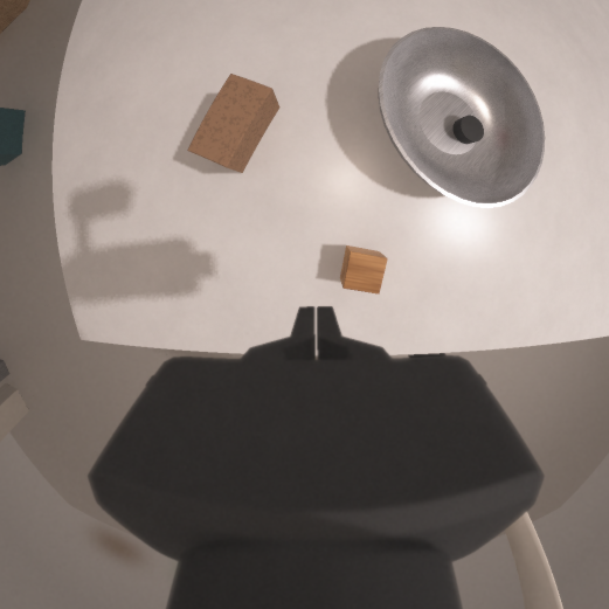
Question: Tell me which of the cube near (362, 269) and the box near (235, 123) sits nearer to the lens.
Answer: The box

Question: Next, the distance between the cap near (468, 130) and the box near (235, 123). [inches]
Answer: 7.8 in

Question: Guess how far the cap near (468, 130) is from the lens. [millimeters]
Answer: 179 mm

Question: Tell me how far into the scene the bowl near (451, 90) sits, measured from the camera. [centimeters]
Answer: 17.8 cm

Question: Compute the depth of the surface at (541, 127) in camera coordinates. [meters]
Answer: 0.142 m

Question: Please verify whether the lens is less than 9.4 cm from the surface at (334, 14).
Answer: No

